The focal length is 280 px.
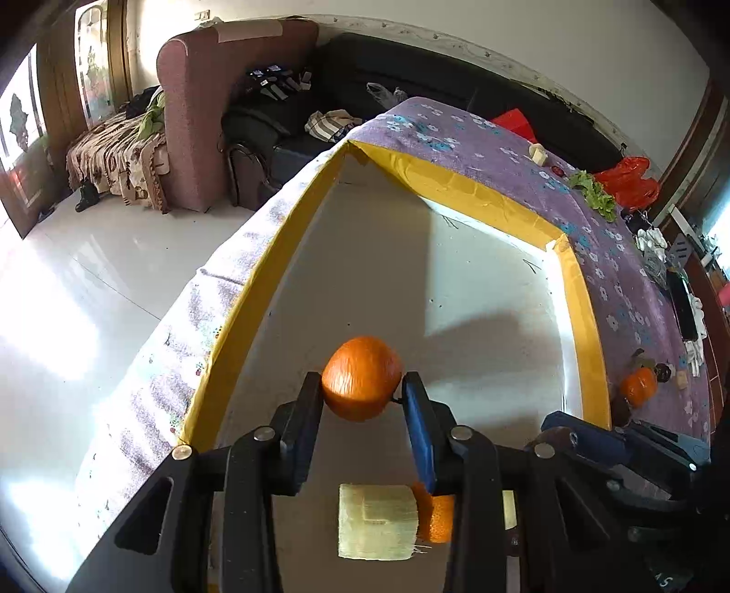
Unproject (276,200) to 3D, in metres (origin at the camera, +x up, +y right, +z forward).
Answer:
(0.091, -0.074, 0.220)

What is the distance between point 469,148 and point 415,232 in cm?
28.4

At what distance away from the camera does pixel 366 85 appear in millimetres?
1018

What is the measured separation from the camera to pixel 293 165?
0.987m

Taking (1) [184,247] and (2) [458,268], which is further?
(1) [184,247]

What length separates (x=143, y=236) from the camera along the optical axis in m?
1.081

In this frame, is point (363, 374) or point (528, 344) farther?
point (528, 344)

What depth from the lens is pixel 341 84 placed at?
1066mm

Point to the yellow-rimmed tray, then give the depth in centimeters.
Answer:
(461, 192), 22.4 centimeters

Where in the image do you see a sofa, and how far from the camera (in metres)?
[214,122], 0.864 metres

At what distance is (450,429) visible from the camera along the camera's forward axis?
80 mm

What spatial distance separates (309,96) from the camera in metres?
1.017

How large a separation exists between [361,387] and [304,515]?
0.247 ft

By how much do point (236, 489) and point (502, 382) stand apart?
16.7 cm

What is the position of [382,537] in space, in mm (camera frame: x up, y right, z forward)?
(-90, 7, 82)

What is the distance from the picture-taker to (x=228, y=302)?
15.6 centimetres

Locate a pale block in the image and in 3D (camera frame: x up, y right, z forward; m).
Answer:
[378,520], at (-0.083, 0.006, 0.086)

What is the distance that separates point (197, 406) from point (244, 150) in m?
1.250

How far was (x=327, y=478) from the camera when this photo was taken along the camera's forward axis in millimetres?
118

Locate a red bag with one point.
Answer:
(631, 180)

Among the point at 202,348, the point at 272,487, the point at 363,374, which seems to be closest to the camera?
the point at 272,487
